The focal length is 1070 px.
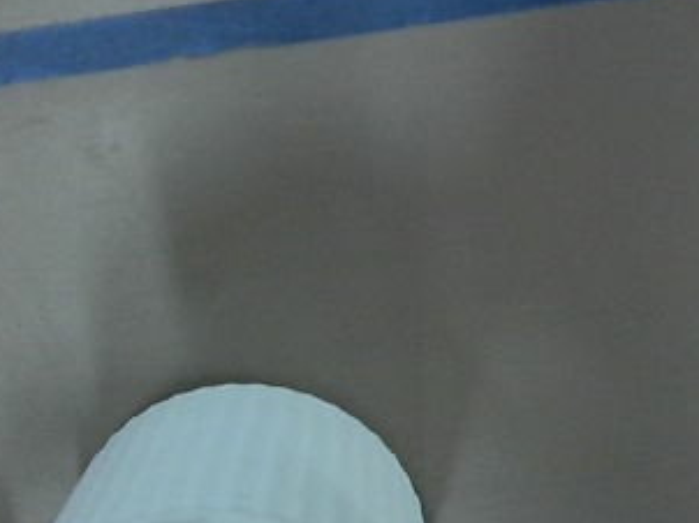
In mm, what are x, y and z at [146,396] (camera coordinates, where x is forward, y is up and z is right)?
(228, -29, -43)

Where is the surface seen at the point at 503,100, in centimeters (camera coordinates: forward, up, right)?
(20.6, 3.1, 3.0)

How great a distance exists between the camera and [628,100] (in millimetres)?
205

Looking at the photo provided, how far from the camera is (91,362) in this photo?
8.89 inches

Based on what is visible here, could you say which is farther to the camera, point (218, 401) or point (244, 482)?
point (218, 401)

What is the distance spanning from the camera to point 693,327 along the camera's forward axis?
220 mm

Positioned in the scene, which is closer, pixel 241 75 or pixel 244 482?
pixel 244 482

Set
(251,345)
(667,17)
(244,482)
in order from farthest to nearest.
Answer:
1. (251,345)
2. (667,17)
3. (244,482)

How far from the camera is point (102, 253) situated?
0.218 m

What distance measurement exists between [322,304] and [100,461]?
0.174ft

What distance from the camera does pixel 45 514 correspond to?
0.238m

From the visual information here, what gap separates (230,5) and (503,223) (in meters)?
0.067

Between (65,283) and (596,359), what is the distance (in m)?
0.110

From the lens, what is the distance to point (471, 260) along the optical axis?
216 millimetres

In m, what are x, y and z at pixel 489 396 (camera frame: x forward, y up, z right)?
(0.226, -0.029, 0.030)

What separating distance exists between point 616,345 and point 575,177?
38mm

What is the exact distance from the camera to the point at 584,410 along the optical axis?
227 millimetres

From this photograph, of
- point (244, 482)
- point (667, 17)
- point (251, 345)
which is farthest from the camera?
point (251, 345)

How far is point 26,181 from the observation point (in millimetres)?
214

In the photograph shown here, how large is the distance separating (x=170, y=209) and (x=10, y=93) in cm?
3.7

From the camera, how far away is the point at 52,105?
0.209 metres

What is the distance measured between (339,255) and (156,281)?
0.123 ft

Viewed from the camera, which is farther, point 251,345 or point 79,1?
point 251,345
